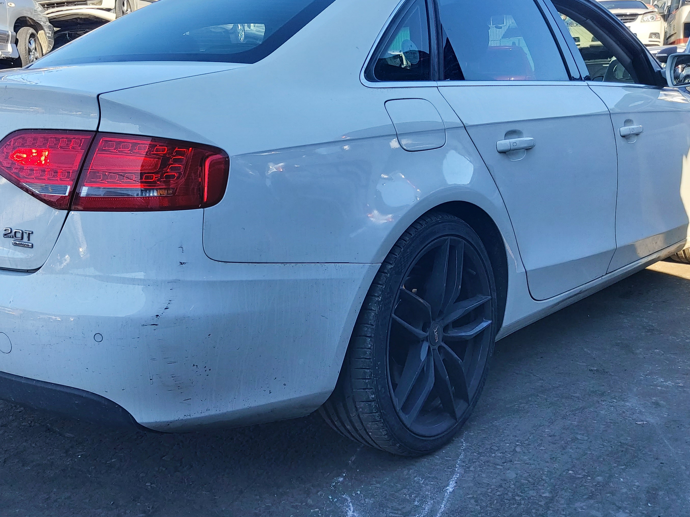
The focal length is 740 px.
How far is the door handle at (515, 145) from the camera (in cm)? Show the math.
Endpoints: (496, 147), (534, 141)
Real size: about 10.7 cm
Size in pixels = sqrt((534 - 496)^2 + (147 - 141)^2) = 38 px
Depth = focal length * real size / size in pixels = 740 * 10.7 / 38 = 208.4 cm
